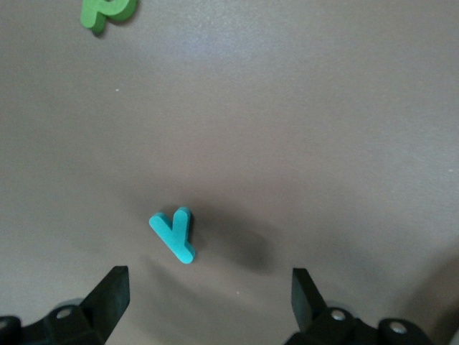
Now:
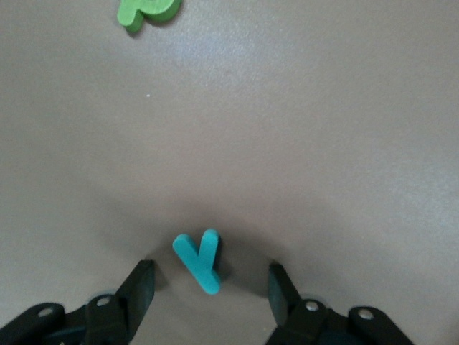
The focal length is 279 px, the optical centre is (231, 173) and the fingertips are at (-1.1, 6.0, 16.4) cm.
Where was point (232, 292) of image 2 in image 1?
[208, 261]
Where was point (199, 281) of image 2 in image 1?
[174, 252]
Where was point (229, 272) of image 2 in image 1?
[205, 244]
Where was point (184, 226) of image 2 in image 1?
[160, 204]
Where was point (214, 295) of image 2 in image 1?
[189, 264]
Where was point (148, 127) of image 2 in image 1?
[119, 119]
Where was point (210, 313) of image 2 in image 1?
[186, 279]
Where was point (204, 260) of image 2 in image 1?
[178, 234]
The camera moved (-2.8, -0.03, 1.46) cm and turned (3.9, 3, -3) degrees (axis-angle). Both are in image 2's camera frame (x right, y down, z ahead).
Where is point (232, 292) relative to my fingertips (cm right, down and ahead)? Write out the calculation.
Match in image 1: (208, 261)
Lens distortion: small
With the camera's turn undone = (208, 261) rotated by (-3.9, -3, 3) degrees = (187, 281)
Shift in x = 187 − 232 = -45 px
Pixels from centre = 187 − 231 = -44 px
Depth = (focal length × move right − pixels from centre × move ahead) / shift = (279 × (-2.8) − (-44) × 1.46) / (-45) = (-781.2 − (-64.24)) / (-45) = -716.96 / (-45) = 15.9 cm
Right of the camera = (x − centre x) × depth / focal length = (232 − 231) × 15.9 / 279 = 0.1 cm
Down from the camera = (y − centre y) × depth / focal length = (292 − 173) × 15.9 / 279 = 6.8 cm
From the fingertips = (right, down, depth) − fingertips = (0.1, 6.8, 15.9) − (-1.1, 6.0, 16.4) = (1.2, 0.8, -0.5) cm
Is that point where the fingertips would close? yes
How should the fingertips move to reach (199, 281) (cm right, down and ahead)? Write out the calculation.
Match in image 1: (174, 252)
Lens distortion: small
With the camera's turn undone = (174, 252) rotated by (-3.9, -3, 3) degrees = (152, 270)
Shift in x = 152 − 199 = -47 px
Pixels from centre = 152 − 231 = -79 px
Depth = (focal length × move right − pixels from centre × move ahead) / shift = (279 × (-2.8) − (-79) × 1.46) / (-47) = (-781.2 − (-115.34)) / (-47) = -665.86 / (-47) = 14.2 cm
Right of the camera = (x − centre x) × depth / focal length = (199 − 231) × 14.2 / 279 = -1.6 cm
Down from the camera = (y − centre y) × depth / focal length = (281 − 173) × 14.2 / 279 = 5.5 cm
From the fingertips = (right, down, depth) − fingertips = (-1.6, 5.5, 14.2) − (-1.1, 6.0, 16.4) = (-0.5, -0.5, -2.2) cm
Is that point where the fingertips would close? yes
